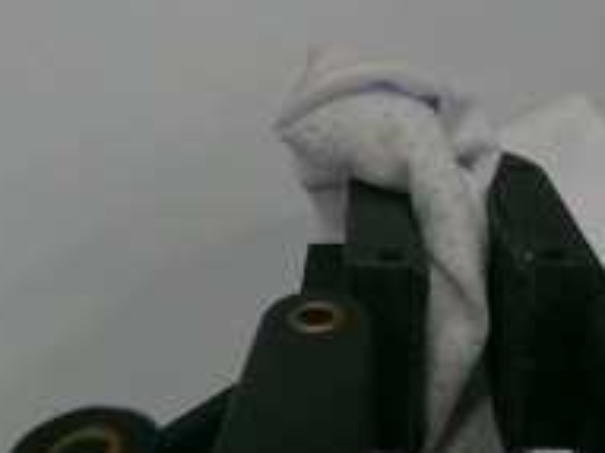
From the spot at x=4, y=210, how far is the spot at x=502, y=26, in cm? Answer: About 20.2 centimetres.
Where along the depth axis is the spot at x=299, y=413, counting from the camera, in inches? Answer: The camera is 2.4 inches from the spot at x=299, y=413.
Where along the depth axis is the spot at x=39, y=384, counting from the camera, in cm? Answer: That's 20.0 centimetres.
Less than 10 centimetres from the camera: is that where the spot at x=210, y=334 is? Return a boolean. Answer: false
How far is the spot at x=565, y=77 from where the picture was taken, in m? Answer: About 0.260 metres.
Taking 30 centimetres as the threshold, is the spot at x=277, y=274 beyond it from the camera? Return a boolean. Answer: false
